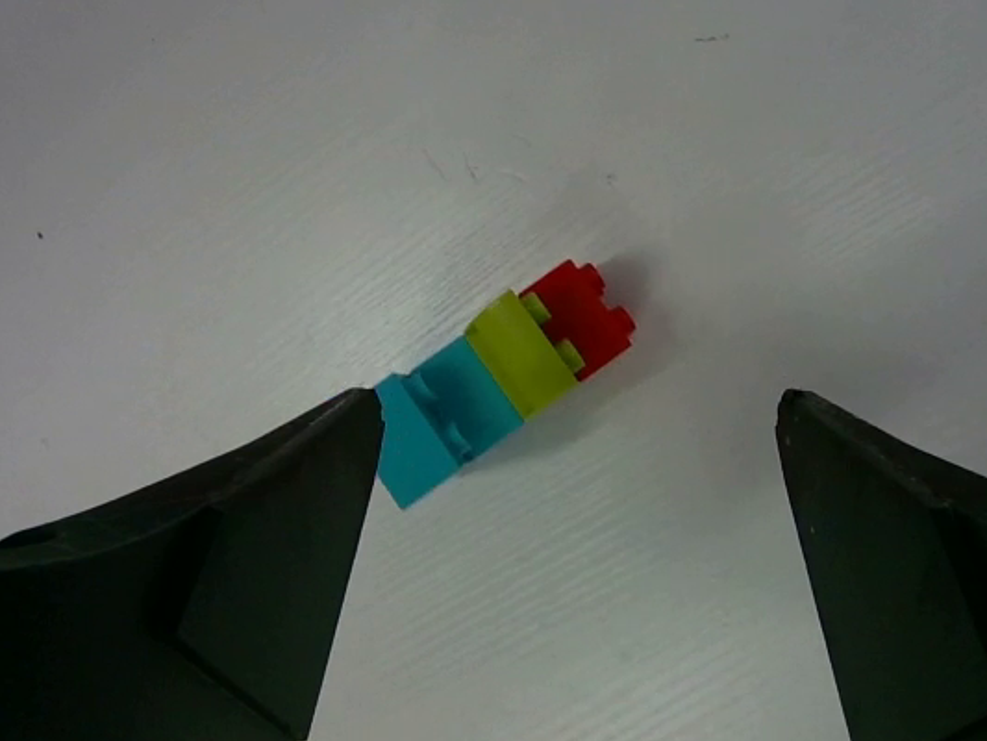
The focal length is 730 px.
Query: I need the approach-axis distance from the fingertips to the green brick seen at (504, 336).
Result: 41 millimetres.
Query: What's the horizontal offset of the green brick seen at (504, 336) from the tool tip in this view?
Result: 19 millimetres to the left.
